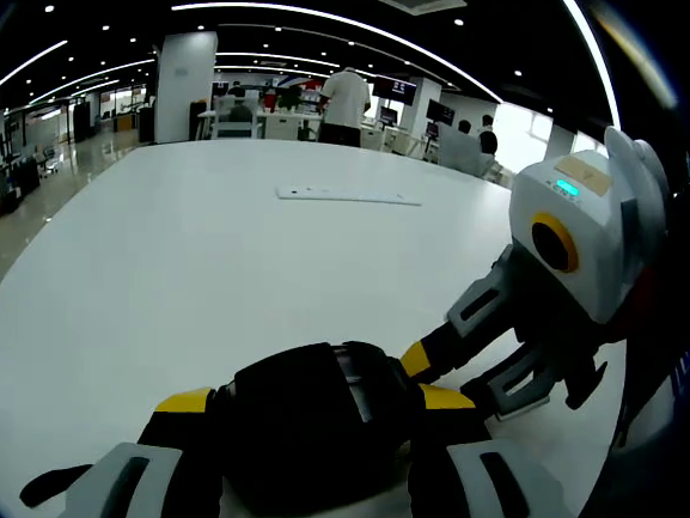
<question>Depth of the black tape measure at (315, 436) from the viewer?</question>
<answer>The camera is 2.4 in from the black tape measure at (315, 436).</answer>
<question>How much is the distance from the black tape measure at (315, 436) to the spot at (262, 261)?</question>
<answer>About 8.0 in.</answer>
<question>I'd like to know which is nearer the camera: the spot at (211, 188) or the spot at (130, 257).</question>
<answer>It's the spot at (130, 257).</answer>
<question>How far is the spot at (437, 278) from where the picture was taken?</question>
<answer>Roughly 10.9 in from the viewpoint.</answer>
